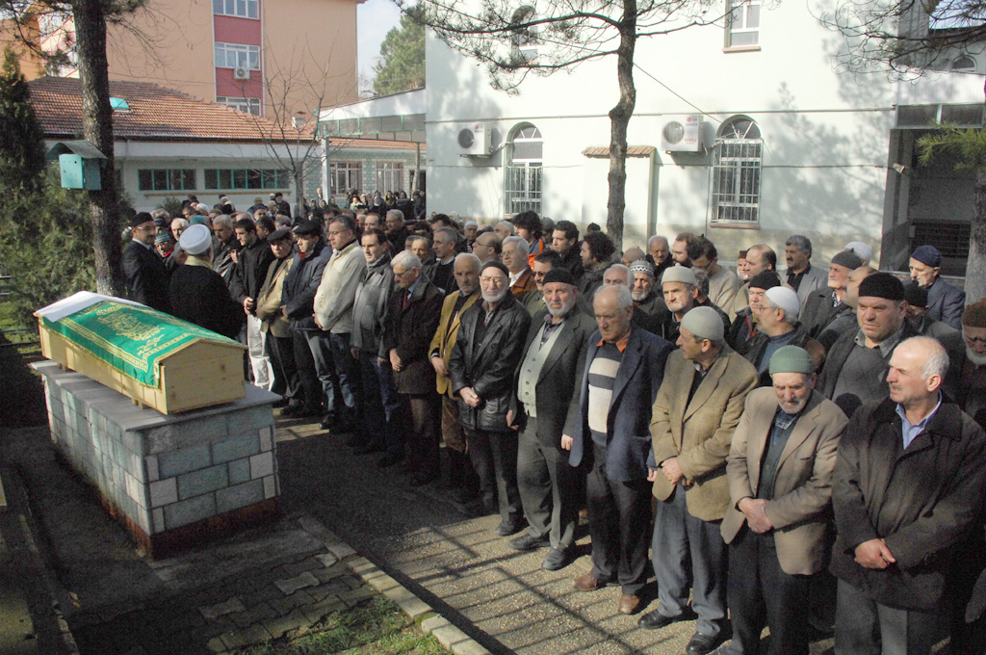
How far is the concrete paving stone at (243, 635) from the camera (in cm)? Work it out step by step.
Endpoints: (224, 643), (268, 630)
Real span ≈ 23.8 cm
Span in the image = √((268 − 224)² + (643 − 630)²) = 46 px
Focal length ≈ 780 px
Depth = focal length × real span / span in the image = 780 × 23.8 / 46 = 403.6 cm
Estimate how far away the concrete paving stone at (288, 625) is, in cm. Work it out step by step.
Endpoints: (270, 634), (317, 616)
Real span ≈ 27.5 cm
Span in the image = √((317 − 270)² + (634 − 616)²) = 50 px
Depth = focal length × real span / span in the image = 780 × 27.5 / 50 = 429.0 cm
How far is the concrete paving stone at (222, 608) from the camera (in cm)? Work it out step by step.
Endpoints: (202, 615), (242, 602)
Real span ≈ 23.8 cm
Span in the image = √((242 − 202)² + (615 − 602)²) = 42 px
Depth = focal length × real span / span in the image = 780 × 23.8 / 42 = 442.0 cm
